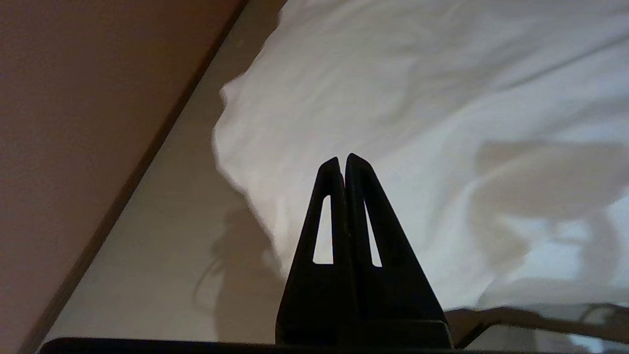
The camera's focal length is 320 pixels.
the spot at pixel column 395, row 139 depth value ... 38 centimetres
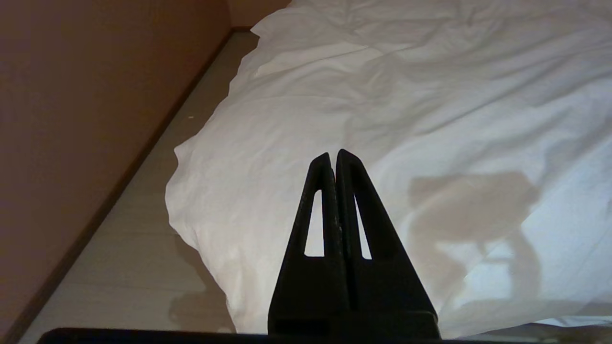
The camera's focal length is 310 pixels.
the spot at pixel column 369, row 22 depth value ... 74 centimetres
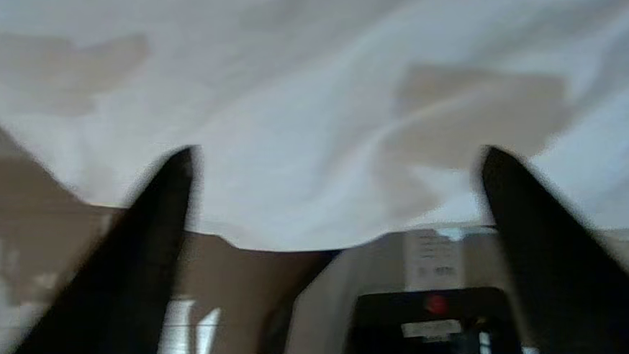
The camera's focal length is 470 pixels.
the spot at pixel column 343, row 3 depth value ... 32 centimetres
